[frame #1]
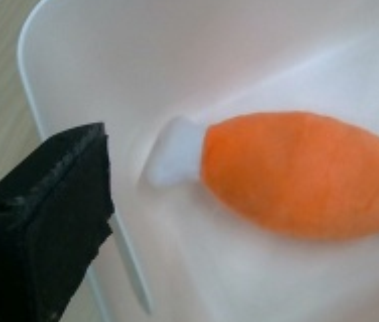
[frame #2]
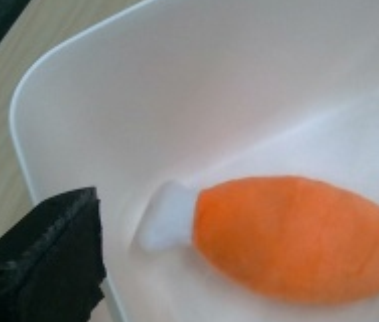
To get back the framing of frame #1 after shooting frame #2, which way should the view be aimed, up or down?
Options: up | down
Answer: down
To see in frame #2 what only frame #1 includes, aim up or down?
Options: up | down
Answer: down
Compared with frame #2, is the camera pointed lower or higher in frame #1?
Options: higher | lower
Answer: lower
